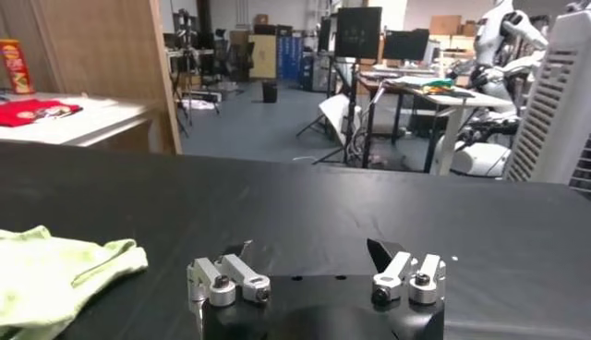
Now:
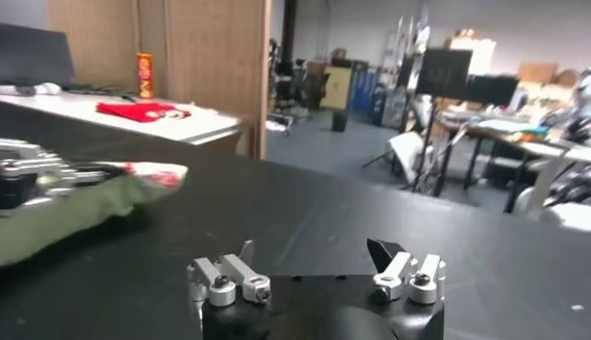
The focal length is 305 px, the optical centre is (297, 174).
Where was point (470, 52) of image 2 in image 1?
[379, 9]
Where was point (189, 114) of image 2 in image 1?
[80, 108]
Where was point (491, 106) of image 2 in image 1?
[408, 61]
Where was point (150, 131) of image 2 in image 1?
[25, 137]
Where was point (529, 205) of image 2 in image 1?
[442, 152]
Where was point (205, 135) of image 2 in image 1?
[101, 131]
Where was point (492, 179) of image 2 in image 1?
[416, 130]
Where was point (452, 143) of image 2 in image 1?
[373, 102]
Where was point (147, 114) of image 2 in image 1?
[20, 115]
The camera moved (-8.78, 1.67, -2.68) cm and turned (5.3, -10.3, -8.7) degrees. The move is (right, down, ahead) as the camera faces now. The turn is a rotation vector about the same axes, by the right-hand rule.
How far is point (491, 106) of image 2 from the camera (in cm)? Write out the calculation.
Same point in image 1: (408, 61)
Lens distortion: small
Without the rotation = (408, 61) rotated by (-5.3, 10.3, 8.7) degrees = (486, 107)
Shift in x = 486 - 491 = -5 px, too small to triangulate
Estimated depth: about 342.2 cm
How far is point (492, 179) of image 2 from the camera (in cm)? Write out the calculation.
Same point in image 1: (416, 130)
Lens distortion: small
Without the rotation = (416, 130) rotated by (-5.3, 10.3, 8.7) degrees = (487, 180)
Shift in x = 487 - 492 = -5 px, too small to triangulate
Estimated depth: about 353.7 cm
